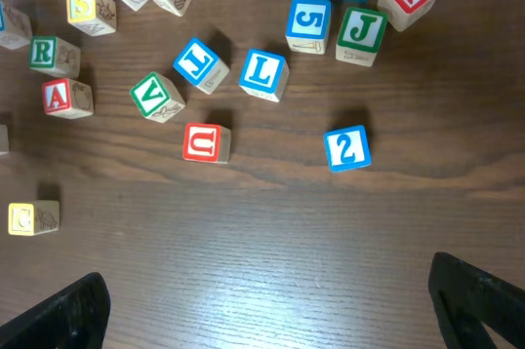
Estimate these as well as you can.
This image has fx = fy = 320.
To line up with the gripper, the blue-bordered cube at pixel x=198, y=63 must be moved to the right in this image.
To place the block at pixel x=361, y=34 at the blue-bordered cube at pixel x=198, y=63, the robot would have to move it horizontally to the left in the image.
